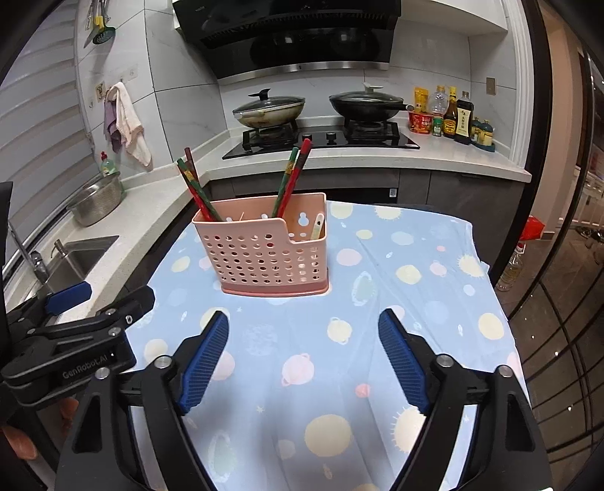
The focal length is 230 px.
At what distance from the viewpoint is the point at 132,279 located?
43.5 centimetres

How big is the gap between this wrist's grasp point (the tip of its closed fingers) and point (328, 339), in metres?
0.196

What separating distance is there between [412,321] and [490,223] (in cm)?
85.6

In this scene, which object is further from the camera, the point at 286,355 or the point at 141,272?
the point at 141,272

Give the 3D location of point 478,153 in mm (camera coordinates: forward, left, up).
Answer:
(733, -756, 436)

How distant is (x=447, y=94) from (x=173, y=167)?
135.0 cm

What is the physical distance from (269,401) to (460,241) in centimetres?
47.2

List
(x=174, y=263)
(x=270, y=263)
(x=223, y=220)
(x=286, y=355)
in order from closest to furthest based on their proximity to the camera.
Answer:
(x=286, y=355), (x=270, y=263), (x=223, y=220), (x=174, y=263)

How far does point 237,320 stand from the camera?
34.2 cm

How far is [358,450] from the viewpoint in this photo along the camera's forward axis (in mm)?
186

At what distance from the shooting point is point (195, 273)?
1.400ft

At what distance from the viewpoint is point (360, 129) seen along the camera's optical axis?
2.919ft

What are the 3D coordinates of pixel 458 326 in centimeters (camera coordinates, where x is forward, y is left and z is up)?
(28.5, -23.5, -11.0)

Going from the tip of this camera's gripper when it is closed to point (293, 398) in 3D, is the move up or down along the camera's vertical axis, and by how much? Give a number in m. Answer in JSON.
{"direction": "down", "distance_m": 0.139}

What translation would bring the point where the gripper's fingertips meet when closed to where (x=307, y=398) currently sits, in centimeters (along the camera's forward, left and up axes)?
(11.5, -0.3, -13.8)

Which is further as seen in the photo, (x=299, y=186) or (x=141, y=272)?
(x=299, y=186)

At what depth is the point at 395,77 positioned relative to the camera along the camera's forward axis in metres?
0.906

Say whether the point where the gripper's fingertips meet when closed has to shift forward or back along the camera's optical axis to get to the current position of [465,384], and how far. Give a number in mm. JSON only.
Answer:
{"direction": "back", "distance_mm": 74}

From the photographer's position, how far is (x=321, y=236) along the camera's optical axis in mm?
331

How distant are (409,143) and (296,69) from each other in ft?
2.208

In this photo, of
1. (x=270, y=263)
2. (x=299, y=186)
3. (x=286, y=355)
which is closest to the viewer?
(x=286, y=355)

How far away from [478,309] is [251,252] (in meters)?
0.372

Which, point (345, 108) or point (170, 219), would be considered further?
point (345, 108)

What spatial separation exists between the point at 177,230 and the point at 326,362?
21.56 inches

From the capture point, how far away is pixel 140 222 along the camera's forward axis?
0.520 m

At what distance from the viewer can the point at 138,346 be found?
0.305 m

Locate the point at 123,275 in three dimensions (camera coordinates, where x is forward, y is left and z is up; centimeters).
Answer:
(39.4, 39.0, -4.6)
